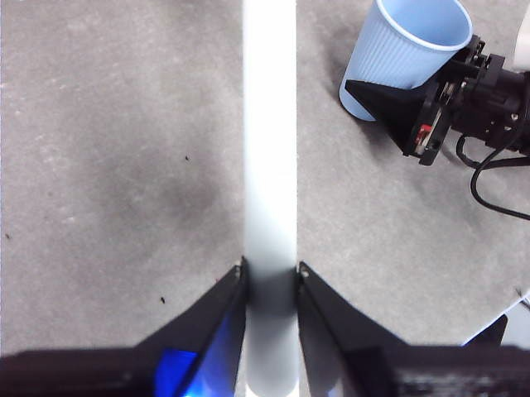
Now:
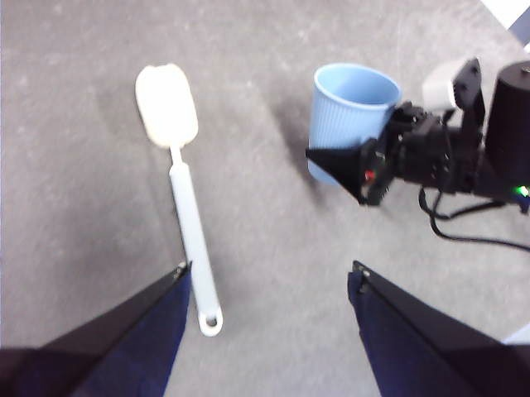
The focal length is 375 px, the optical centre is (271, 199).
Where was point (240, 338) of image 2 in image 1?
hidden
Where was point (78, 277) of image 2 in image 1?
[95, 243]
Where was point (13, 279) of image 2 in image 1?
[27, 253]
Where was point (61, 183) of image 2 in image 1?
[58, 141]
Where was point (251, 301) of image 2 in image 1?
hidden
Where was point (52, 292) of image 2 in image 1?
[71, 262]
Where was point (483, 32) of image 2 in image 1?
out of view
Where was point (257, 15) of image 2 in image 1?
out of view
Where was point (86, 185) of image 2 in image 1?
[85, 141]
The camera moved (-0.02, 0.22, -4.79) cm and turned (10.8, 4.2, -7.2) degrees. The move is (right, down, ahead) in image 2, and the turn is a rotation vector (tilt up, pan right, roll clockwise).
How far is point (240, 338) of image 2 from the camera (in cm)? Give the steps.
In image 1: hidden, so can't triangulate
Depth: about 33.7 cm
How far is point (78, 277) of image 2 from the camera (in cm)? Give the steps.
In image 1: (95, 243)
Lens distortion: small
Without the rotation = (95, 243) rotated by (-10.8, -4.2, 7.2) degrees = (44, 294)
Disparity in x = 44 - 78 = -34 px
Pixels from centre = 44 - 271 = -227 px
Depth = (focal length * move right - pixels from centre * move ahead) / disparity = (375 * (-0.02) - (-227) * (-4.79)) / (-34) = (-7.5 - 1087.33) / (-34) = -1094.83 / (-34) = 32.2 cm
